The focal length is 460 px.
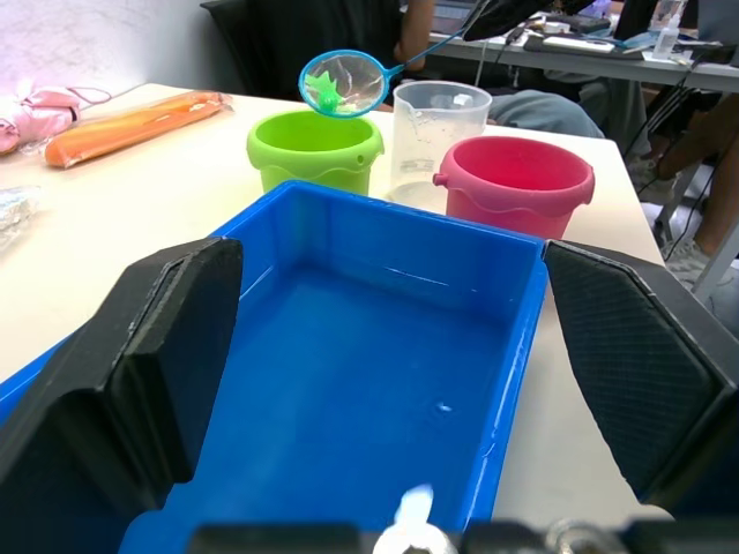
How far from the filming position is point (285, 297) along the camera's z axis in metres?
0.336

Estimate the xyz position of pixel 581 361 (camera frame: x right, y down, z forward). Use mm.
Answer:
(40, 16, 84)

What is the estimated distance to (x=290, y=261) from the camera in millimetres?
348

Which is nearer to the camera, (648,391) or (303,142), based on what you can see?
(648,391)

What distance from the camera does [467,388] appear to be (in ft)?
0.893

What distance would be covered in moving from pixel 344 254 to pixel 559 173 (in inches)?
8.13

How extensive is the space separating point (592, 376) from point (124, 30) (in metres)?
0.955

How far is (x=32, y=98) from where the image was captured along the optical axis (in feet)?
2.019

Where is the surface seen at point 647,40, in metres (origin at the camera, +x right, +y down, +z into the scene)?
(0.664, -0.551, 1.065)

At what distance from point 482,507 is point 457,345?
0.148m

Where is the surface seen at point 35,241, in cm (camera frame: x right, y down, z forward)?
(-30.4, -2.9, 41.0)

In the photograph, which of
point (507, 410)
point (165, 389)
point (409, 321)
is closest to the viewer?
point (165, 389)

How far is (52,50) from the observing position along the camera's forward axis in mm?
688

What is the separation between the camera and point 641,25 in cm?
109.6

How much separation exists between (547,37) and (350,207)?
1010mm

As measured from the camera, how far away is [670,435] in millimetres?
61

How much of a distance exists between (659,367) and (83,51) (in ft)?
3.002

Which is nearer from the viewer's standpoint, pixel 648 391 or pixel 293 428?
pixel 648 391

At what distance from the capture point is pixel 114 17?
76.9cm

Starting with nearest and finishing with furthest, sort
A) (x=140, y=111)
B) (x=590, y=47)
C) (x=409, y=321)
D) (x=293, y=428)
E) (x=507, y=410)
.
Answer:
(x=507, y=410), (x=293, y=428), (x=409, y=321), (x=140, y=111), (x=590, y=47)

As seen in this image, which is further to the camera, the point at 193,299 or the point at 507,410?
the point at 507,410

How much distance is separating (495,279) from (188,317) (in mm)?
265

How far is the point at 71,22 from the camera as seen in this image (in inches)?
27.87
